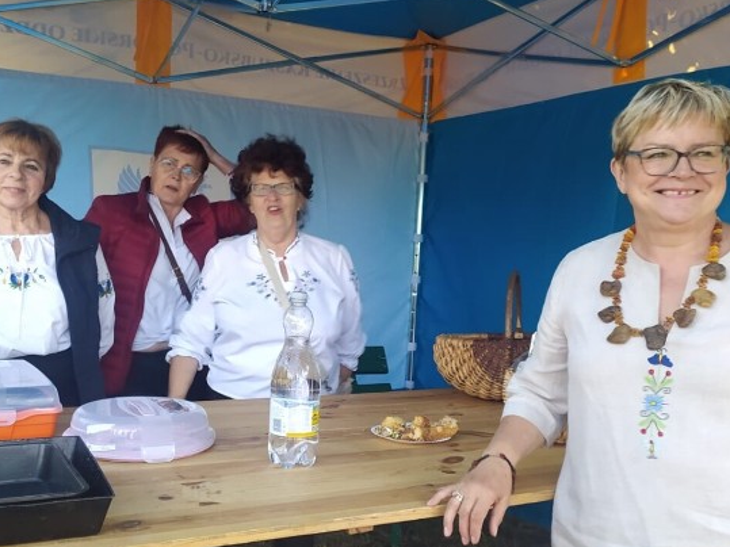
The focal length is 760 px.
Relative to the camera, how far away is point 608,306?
4.81ft

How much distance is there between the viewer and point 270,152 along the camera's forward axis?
8.76ft

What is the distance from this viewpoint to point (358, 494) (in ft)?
5.10

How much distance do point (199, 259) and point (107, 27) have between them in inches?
77.2

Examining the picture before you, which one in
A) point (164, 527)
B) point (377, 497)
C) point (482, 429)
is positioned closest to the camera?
point (164, 527)

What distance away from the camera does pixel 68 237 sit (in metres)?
2.49

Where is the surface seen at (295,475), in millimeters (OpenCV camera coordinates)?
(-153, 447, 1657)

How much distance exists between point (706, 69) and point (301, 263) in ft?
7.60

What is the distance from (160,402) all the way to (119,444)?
0.25 metres

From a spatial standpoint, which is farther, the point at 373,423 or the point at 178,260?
the point at 178,260

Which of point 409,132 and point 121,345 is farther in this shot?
point 409,132

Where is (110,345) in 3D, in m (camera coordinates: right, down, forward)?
(-0.94, 0.27, 2.80)

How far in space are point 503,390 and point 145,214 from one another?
1.67 m

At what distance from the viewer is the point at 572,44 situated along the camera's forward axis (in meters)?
4.25

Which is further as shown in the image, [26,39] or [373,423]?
[26,39]

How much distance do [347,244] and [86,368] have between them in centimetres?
316

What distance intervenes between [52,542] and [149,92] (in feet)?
13.0

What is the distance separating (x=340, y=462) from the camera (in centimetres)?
179

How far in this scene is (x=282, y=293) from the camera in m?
2.56

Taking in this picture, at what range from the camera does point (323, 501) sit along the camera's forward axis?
150 cm

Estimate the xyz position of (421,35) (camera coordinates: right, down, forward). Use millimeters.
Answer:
(385, -1611, 5346)

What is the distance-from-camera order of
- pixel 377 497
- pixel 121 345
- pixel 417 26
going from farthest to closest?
pixel 417 26, pixel 121 345, pixel 377 497

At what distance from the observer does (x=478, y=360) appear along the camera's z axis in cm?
255
